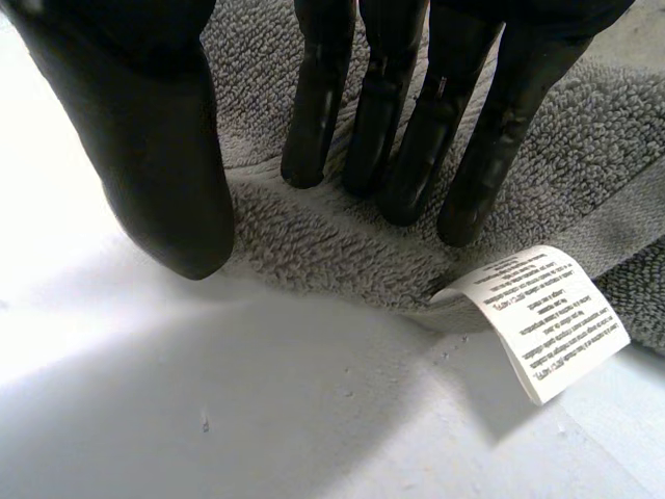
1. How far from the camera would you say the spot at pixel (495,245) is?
14.4 centimeters
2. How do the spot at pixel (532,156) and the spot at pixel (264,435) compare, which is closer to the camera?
the spot at pixel (264,435)
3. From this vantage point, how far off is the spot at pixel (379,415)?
10.6 centimeters
